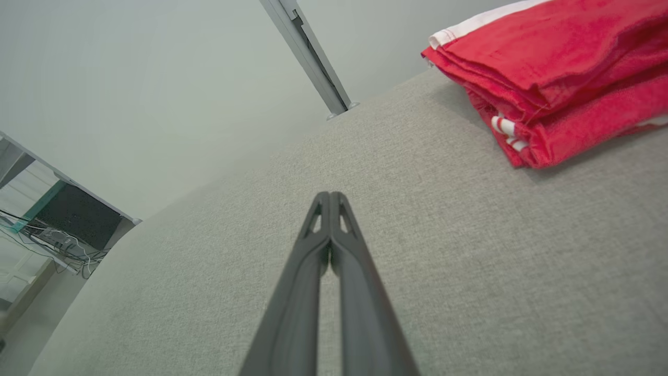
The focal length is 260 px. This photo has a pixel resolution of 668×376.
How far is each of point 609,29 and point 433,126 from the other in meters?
0.140

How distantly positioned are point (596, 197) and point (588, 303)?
2.61 inches

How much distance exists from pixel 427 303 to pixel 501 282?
4.4cm

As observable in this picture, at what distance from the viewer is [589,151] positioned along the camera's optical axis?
0.168m

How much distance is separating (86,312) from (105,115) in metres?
0.610

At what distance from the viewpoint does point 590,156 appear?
0.165 meters

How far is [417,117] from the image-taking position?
0.962 feet

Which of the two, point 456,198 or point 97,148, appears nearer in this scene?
point 456,198

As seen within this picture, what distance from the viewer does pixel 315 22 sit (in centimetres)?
58.3

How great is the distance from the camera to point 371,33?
0.594 metres

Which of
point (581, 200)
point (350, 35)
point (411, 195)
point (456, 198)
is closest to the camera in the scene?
point (581, 200)

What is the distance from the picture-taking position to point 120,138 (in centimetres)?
81.3

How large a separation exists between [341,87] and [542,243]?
24.41 inches

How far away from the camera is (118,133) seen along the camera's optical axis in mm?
800

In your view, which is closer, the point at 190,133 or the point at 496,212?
the point at 496,212

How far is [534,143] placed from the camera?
16.5 centimetres

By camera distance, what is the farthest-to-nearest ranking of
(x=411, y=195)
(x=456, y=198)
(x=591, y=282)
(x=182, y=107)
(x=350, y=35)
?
1. (x=182, y=107)
2. (x=350, y=35)
3. (x=411, y=195)
4. (x=456, y=198)
5. (x=591, y=282)

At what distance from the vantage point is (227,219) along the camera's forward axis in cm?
35.5

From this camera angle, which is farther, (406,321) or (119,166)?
(119,166)

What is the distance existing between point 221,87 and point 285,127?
0.652 feet

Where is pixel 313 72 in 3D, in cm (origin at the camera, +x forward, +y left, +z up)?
(66.1, 4.9, 28.9)

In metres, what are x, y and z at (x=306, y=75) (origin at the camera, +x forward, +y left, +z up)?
(0.665, 0.068, 0.283)

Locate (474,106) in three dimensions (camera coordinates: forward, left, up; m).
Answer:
(0.232, -0.129, 0.071)
